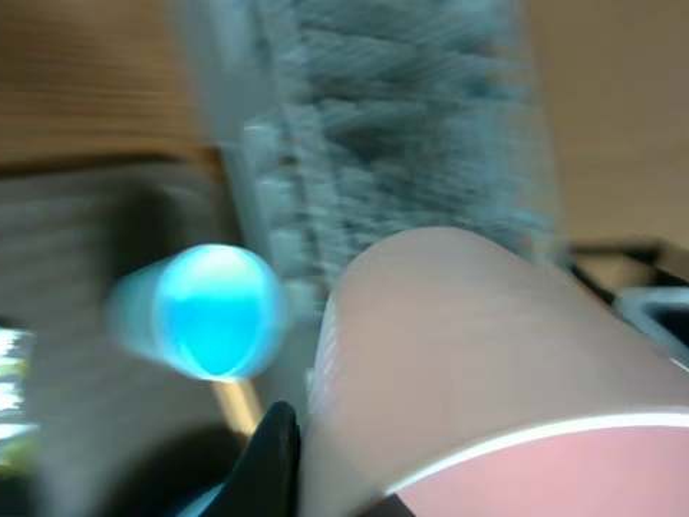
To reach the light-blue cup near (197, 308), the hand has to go left.
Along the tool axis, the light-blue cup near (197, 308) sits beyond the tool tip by 18 centimeters.
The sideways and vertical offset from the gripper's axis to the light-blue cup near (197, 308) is 7 centimeters to the left and 9 centimeters down.
